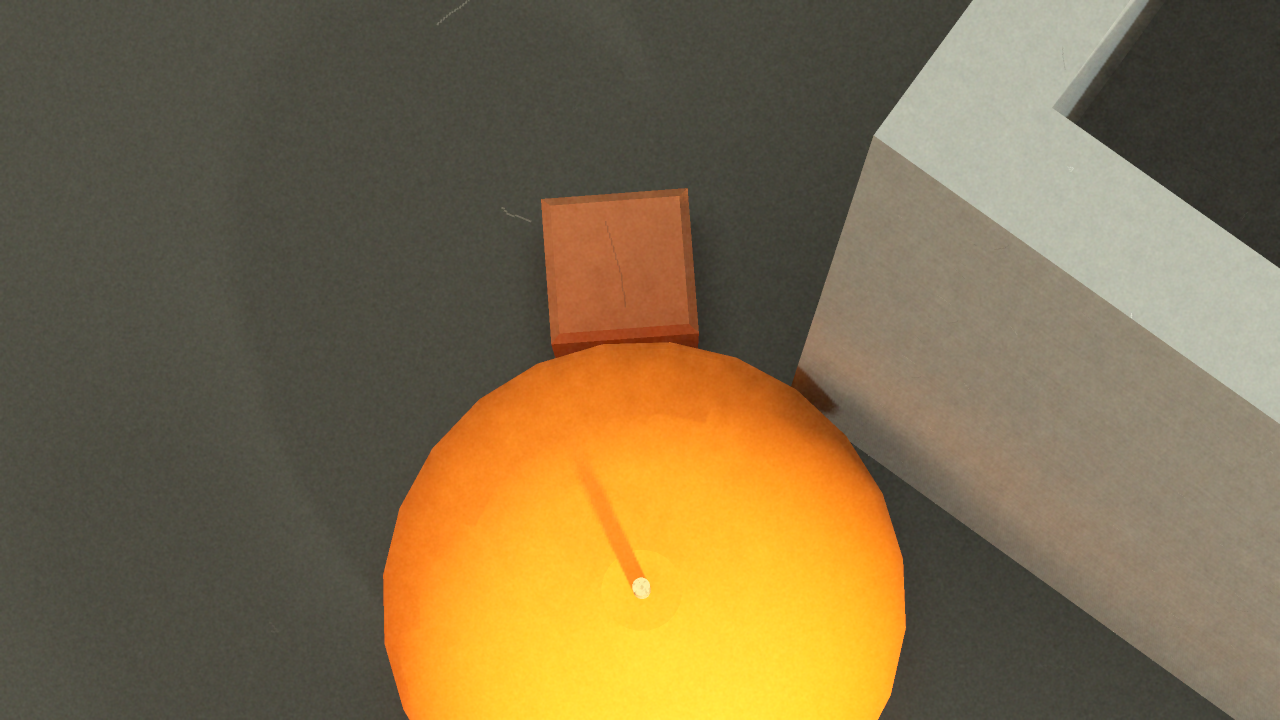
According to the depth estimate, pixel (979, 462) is 43.7 cm from the camera.
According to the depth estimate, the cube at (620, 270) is 49.1 cm from the camera.
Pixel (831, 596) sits 44.3 cm from the camera.
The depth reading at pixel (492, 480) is 44.5 cm.
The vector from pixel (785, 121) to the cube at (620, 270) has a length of 4.7 cm.
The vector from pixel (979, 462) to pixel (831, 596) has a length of 2.9 cm.
